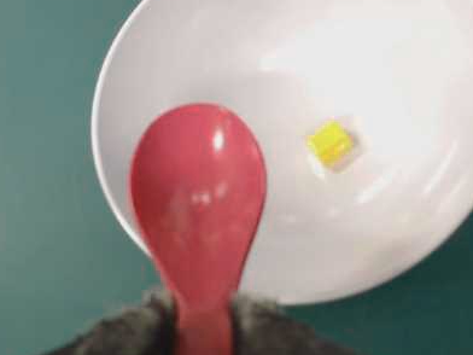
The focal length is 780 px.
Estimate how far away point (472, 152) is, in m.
0.278
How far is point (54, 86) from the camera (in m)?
0.384
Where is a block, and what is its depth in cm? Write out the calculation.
Location: (330, 144)
Endpoints: (319, 130), (343, 158)
Span in the image = sqrt((343 - 319)^2 + (158 - 130)^2) = 37 px
True span ≈ 1.6 cm
Distance = focal length * true span / span in the image = 780 * 1.6 / 37 = 33.7 cm
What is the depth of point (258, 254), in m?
0.313
